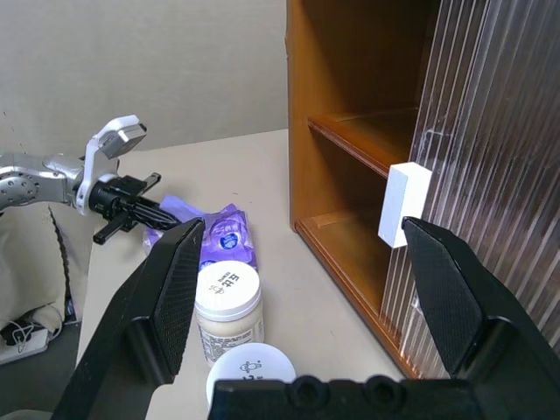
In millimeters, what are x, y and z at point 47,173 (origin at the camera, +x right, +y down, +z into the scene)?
(-261, -41, 392)

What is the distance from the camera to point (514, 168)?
0.532ft

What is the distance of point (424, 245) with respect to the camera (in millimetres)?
95

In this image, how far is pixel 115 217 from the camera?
1.279ft

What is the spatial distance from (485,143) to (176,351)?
0.565ft

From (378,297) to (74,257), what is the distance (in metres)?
1.10

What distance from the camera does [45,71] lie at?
87.4cm

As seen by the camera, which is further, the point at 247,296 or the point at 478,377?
the point at 247,296

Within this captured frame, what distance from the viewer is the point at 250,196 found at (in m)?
0.53

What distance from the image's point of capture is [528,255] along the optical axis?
165mm

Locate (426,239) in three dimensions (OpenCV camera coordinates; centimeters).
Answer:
(4.2, 0.8, 9.5)

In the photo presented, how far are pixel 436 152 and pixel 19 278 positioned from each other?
1210mm

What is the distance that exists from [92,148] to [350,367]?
339 mm

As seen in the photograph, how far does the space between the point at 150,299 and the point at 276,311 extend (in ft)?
0.95

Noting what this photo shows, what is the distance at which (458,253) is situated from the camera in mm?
84

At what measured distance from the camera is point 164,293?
0.07 meters

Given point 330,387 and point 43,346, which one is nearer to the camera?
point 330,387

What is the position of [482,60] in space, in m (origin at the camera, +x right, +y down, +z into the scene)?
(0.100, -0.072, 0.165)

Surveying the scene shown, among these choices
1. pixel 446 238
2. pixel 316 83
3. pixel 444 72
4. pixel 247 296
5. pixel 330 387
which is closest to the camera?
pixel 330 387

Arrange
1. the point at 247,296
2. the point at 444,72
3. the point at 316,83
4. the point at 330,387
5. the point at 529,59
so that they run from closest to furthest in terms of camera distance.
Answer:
the point at 330,387 → the point at 529,59 → the point at 444,72 → the point at 247,296 → the point at 316,83

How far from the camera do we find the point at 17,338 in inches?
41.31

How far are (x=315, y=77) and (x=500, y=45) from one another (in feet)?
0.73

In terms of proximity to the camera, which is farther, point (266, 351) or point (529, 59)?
point (266, 351)
